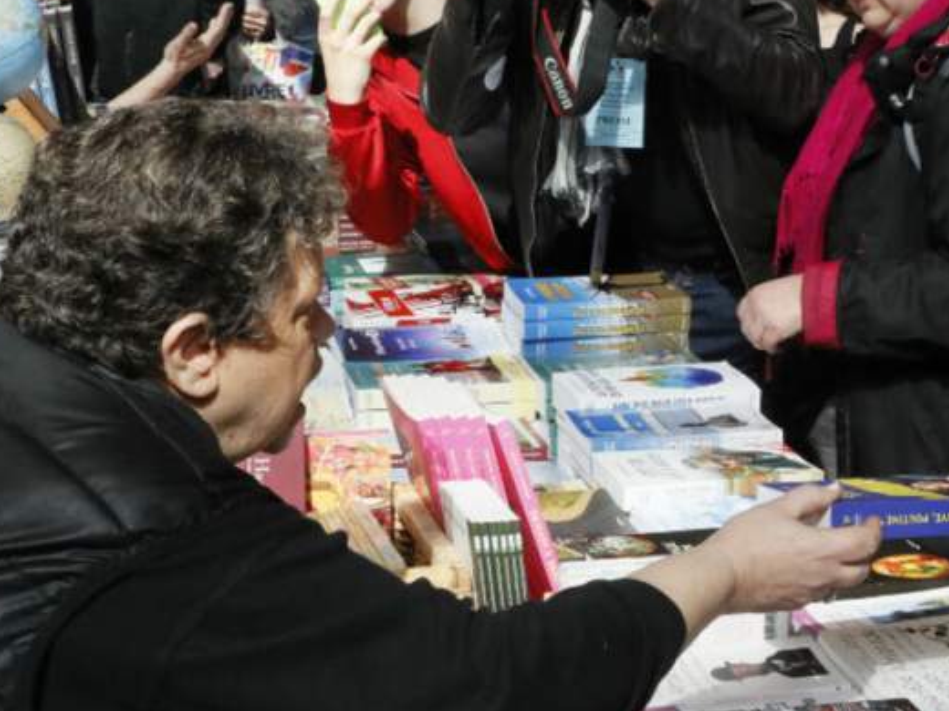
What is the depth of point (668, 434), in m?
2.420
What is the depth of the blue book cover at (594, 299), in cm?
287.7
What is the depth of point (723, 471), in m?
2.264
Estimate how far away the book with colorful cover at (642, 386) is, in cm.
251.6
